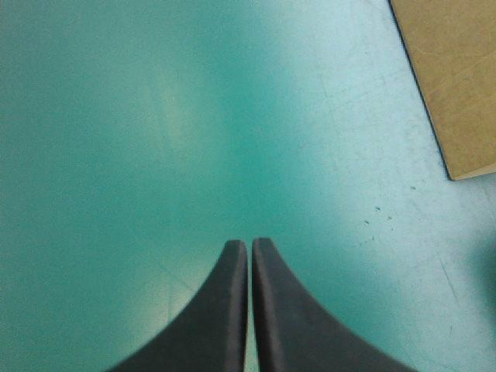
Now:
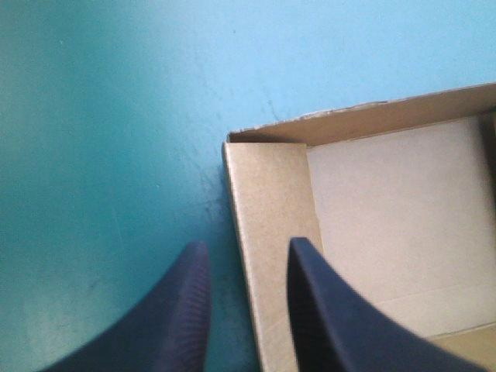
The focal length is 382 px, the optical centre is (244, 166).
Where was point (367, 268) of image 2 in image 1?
out of view
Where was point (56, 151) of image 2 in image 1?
[267, 26]
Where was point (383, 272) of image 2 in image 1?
out of view
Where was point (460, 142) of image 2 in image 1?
out of view
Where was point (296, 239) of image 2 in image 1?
on the gripper
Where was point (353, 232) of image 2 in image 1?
out of view
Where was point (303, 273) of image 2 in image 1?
on the gripper
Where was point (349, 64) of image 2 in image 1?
out of view
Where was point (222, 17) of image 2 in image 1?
out of view
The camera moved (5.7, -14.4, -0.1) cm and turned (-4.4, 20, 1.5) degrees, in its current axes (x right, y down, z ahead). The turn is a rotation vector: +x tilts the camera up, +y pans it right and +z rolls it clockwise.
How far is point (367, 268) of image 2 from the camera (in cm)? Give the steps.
Match in image 1: out of view, so can't triangulate
Depth by eye ~ 31.9 cm
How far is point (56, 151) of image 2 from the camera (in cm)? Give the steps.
Match in image 1: (267, 26)
Lens distortion: small
Corrected for the turn = (267, 26) rotated by (4.4, -20, -1.5) degrees = (124, -14)
Parallax in y = -14 - 151 = -165 px
Pixels from centre = -14 - 166 = -180 px
Depth = (focal length * move down - pixels from centre * move ahead) / parallax = (382 * (-14.4) - (-180) * (-0.1)) / (-165) = (-5500.8 - 18) / (-165) = -5518.8 / (-165) = 33.4 cm
